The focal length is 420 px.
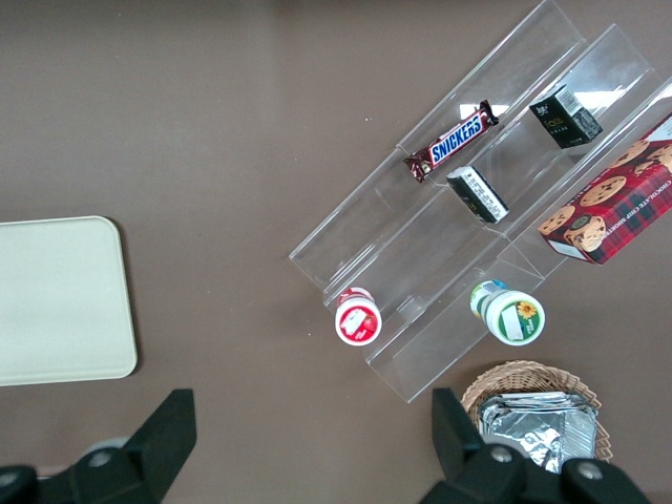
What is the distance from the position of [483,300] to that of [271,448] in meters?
0.431

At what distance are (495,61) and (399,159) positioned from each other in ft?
0.603

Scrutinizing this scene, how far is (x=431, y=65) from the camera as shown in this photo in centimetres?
58.2

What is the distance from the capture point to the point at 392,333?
59.0 centimetres

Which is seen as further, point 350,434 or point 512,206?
point 350,434

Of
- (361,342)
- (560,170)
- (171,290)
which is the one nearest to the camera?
(361,342)

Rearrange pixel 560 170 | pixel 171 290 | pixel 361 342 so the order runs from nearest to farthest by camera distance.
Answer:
pixel 361 342 → pixel 560 170 → pixel 171 290

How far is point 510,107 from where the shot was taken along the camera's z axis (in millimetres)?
558

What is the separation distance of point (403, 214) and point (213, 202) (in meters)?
0.278

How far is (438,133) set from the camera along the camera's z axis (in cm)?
59.0

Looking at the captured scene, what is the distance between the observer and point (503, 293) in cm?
39.3

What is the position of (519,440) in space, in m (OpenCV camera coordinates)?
(0.250, 0.272, 0.594)

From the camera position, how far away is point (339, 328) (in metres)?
0.444

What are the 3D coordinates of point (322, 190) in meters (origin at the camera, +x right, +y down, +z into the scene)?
(-0.028, -0.085, 0.605)

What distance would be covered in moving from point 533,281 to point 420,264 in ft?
0.516

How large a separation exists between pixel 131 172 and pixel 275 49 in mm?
270

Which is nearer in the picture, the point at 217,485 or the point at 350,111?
the point at 350,111

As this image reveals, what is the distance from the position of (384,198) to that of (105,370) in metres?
0.499

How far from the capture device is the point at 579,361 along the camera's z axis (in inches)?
24.82

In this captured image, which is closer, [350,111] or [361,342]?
[361,342]

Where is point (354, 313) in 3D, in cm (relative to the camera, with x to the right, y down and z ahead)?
(1.3, 6.8, 44.0)

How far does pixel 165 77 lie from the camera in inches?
23.08

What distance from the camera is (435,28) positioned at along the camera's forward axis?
576 millimetres
